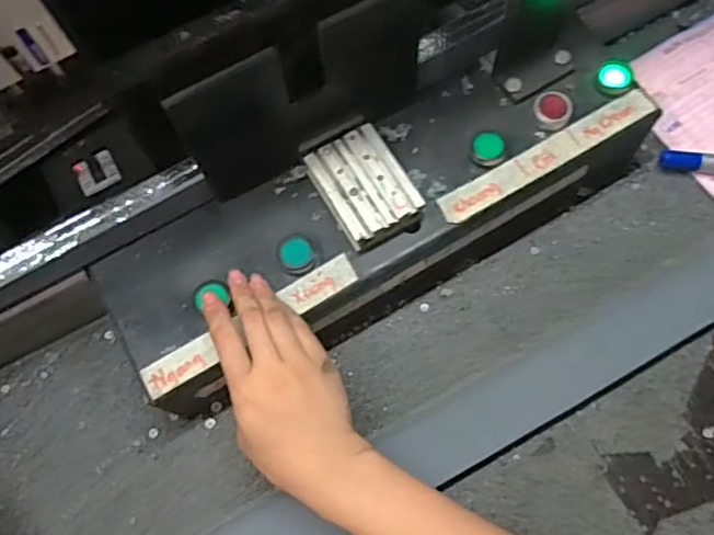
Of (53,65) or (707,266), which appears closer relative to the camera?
(53,65)

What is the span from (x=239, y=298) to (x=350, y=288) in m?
0.081

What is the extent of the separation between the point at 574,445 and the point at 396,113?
0.972 feet

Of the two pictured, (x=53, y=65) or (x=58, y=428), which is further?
(x=58, y=428)

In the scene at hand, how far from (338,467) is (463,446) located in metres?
0.132

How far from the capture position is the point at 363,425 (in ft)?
1.636

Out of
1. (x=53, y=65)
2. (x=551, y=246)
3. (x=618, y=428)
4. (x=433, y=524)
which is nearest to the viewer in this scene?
(x=53, y=65)

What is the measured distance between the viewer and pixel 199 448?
0.499 m

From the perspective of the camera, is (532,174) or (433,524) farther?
(532,174)

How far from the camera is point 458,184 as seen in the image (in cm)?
48.0

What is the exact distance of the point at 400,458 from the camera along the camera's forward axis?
0.488 meters

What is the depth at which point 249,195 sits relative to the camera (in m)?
0.483

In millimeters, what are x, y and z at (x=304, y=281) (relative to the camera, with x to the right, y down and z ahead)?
(-38, 10, 460)

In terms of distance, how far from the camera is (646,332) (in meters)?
0.505

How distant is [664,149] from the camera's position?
1.847 feet

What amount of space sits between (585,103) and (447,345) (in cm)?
22.5

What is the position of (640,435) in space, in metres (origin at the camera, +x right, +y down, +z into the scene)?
(0.221, 0.132, 0.489)

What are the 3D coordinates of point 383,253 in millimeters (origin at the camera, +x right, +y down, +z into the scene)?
(20, -10, 466)

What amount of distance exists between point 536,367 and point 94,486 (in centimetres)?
36.2

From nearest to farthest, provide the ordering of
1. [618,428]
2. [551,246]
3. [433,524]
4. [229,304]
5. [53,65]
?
[53,65], [433,524], [229,304], [618,428], [551,246]

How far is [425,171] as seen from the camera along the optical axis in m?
0.482

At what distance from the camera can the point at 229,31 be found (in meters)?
0.372

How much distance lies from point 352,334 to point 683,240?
298 millimetres
